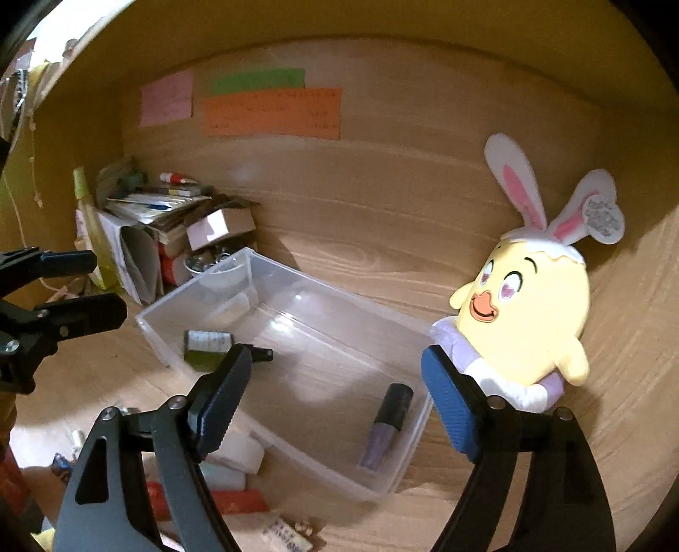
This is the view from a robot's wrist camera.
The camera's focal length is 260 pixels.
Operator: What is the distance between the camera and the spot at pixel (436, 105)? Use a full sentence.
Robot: Looking through the camera, the spot at pixel (436, 105) is about 222mm away.
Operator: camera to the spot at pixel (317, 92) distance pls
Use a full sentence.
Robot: In camera coordinates, the spot at pixel (317, 92) has a depth of 249mm.
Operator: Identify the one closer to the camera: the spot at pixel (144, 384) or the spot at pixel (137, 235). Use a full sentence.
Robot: Measured from the camera, the closer of the spot at pixel (144, 384) and the spot at pixel (137, 235) is the spot at pixel (144, 384).
